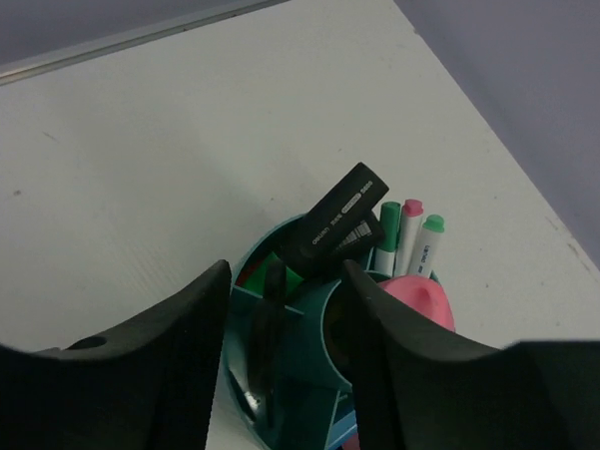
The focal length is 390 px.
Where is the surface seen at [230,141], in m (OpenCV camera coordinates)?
(-0.061, -0.073, 0.339)

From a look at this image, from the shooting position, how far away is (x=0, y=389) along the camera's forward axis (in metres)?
0.04

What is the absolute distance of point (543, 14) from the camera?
40.8 cm

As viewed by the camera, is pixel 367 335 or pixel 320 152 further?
pixel 320 152

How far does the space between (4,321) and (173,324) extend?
0.22m

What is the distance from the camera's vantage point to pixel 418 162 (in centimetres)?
41.5

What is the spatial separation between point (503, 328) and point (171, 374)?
382mm

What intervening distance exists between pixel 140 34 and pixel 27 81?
0.10 metres

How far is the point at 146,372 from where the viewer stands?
72mm

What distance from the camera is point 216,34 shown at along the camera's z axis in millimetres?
373

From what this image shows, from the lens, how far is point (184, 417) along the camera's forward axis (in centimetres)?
9.4

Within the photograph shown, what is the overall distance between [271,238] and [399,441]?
164 millimetres

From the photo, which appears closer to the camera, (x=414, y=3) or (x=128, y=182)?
(x=128, y=182)

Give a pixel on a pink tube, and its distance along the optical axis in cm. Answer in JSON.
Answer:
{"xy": [421, 298], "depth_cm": 16.4}

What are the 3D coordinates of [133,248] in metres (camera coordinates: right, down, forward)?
(-0.120, 0.017, 0.280)

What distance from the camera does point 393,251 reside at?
245 mm

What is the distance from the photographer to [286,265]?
0.22 meters

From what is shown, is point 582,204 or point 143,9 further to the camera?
point 582,204
